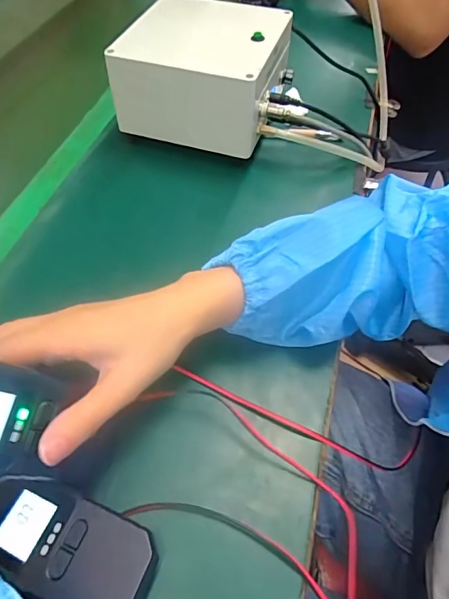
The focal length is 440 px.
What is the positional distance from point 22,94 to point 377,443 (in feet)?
2.346

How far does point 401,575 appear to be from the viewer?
16.83 inches

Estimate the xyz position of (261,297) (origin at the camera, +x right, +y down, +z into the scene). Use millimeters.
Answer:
(26, -3, 313)

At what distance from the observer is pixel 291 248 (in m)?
0.322

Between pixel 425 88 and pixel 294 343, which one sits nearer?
pixel 294 343

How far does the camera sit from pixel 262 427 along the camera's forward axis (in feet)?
1.090

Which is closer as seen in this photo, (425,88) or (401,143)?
(425,88)

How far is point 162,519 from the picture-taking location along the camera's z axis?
0.291 m

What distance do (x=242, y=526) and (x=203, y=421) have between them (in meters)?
0.073

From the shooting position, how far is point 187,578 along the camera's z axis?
277 millimetres

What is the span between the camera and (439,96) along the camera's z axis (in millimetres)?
837

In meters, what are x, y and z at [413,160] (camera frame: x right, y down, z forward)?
(0.409, -0.304, 0.950)

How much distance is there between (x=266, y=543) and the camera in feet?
0.945

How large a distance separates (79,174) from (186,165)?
0.115m

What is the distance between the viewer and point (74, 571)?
25.4 cm

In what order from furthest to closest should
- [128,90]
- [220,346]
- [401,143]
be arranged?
[401,143] > [128,90] > [220,346]

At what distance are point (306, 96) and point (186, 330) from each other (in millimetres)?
412

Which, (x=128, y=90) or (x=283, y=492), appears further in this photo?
(x=128, y=90)

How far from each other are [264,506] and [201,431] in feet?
0.211

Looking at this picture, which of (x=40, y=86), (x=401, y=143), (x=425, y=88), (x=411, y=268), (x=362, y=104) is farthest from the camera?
(x=401, y=143)

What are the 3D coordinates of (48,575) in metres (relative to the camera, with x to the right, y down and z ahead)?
(-0.098, 0.152, 0.254)

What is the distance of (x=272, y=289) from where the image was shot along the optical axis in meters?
0.312

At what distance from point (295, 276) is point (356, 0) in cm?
62.5
